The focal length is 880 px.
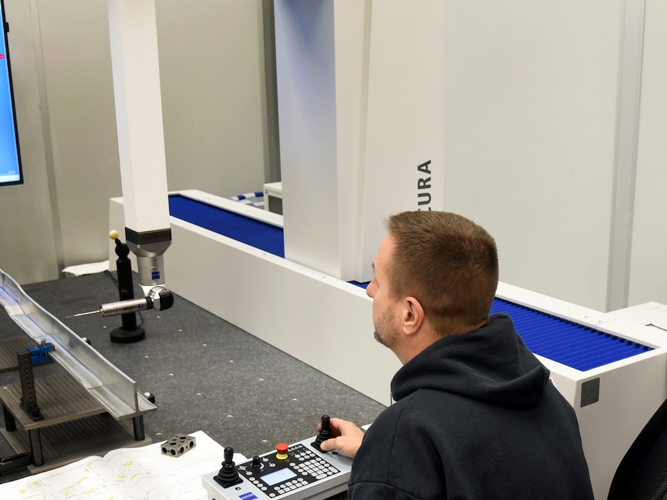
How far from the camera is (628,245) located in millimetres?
3185

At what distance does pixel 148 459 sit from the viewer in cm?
163

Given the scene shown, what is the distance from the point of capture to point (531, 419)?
1055 millimetres

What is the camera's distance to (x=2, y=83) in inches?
102

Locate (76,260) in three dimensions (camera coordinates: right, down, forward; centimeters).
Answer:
(-86, 4, 306)

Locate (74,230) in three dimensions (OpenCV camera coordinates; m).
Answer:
(-0.85, -0.06, 3.03)

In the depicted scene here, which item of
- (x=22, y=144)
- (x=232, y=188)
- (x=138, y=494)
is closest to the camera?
(x=138, y=494)

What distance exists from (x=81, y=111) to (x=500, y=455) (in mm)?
2300

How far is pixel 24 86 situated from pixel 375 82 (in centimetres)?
140

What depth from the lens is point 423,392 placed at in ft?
3.46

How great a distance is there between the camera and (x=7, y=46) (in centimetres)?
263

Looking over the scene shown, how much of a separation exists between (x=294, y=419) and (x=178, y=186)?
68.8 inches

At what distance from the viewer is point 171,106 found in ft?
10.6

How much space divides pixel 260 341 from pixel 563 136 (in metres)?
1.65

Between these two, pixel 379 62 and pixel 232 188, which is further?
pixel 232 188

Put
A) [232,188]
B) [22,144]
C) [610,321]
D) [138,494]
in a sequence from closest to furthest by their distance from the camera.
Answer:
1. [138,494]
2. [610,321]
3. [22,144]
4. [232,188]

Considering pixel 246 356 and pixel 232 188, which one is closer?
pixel 246 356

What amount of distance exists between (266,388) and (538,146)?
192 centimetres

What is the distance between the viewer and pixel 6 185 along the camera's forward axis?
2734mm

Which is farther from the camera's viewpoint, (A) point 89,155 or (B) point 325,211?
(A) point 89,155

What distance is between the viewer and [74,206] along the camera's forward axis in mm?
3014

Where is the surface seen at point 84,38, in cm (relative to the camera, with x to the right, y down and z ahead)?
(-78, -66, 293)

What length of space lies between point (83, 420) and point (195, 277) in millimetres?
797
